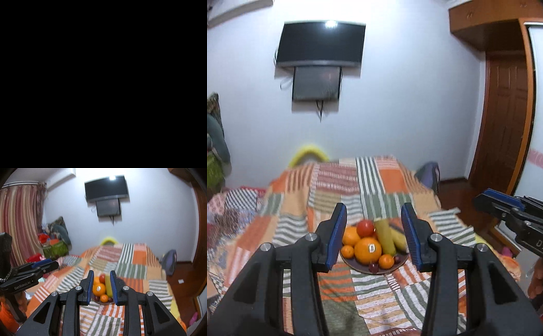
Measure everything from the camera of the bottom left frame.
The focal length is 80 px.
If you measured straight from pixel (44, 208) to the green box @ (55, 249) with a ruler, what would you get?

133.6 cm

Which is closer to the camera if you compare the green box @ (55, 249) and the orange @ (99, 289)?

the orange

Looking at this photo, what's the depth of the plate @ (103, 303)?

30.4 cm

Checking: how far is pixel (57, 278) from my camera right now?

46.0 cm

